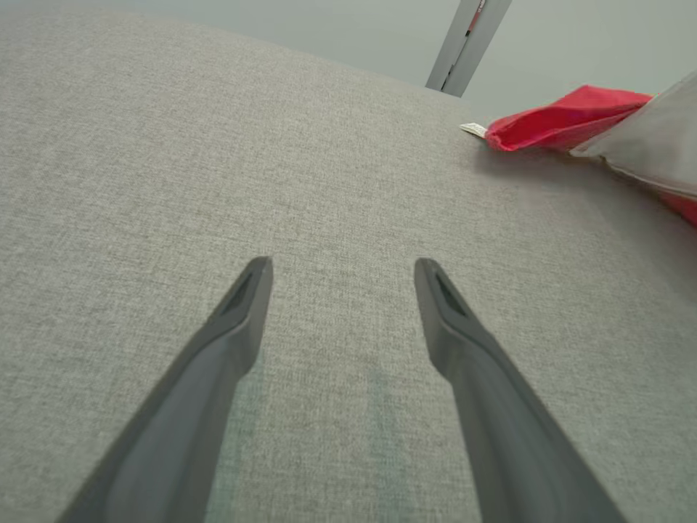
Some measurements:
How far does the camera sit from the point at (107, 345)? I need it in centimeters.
12.0 cm

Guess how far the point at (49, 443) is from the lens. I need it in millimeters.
101 mm

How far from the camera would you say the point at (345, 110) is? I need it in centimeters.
26.4 cm

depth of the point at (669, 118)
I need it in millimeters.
225 mm

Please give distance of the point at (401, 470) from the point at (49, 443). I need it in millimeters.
113 mm

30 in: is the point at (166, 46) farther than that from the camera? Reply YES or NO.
NO

